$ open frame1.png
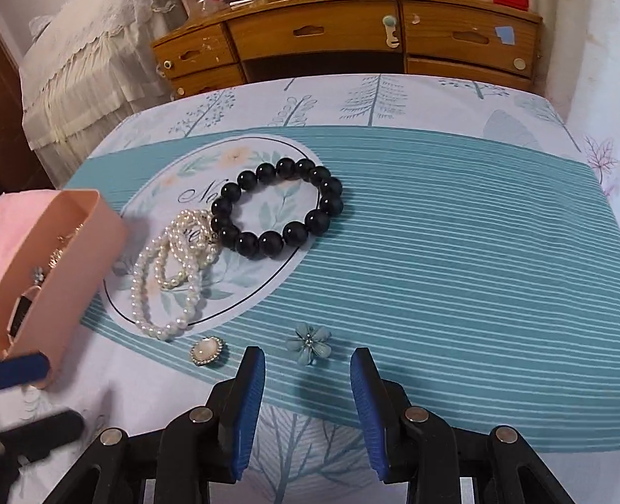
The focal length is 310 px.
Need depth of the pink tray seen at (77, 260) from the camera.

about 185 millimetres

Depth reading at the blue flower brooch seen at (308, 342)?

about 147 millimetres

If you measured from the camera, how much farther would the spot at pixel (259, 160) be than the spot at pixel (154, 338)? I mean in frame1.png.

about 84 millimetres

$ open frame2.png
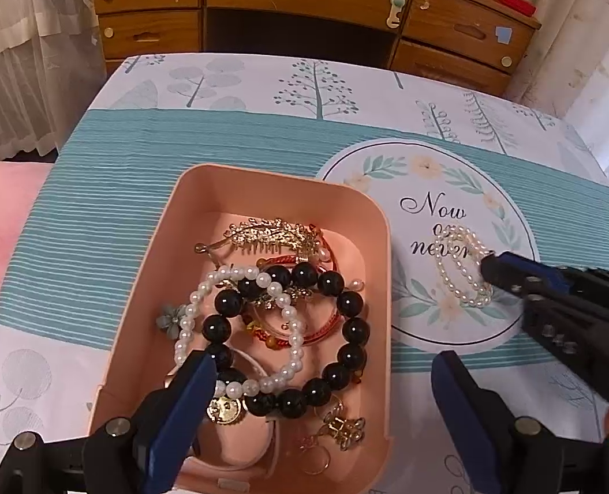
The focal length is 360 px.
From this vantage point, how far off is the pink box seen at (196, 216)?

about 227 millimetres

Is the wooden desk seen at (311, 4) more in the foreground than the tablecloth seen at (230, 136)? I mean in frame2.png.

no

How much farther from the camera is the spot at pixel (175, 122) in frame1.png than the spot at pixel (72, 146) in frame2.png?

88 millimetres

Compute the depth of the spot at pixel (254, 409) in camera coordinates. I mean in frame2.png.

about 151 millimetres

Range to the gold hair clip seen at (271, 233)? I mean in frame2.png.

about 237 millimetres

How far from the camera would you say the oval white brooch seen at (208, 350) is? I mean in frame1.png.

about 152 millimetres

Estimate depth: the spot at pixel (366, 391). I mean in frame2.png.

about 177 millimetres

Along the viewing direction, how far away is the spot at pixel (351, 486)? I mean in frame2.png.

about 134 millimetres

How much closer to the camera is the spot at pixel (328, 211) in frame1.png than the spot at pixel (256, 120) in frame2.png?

125 millimetres

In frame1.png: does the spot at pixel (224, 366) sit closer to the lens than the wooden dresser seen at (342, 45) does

yes

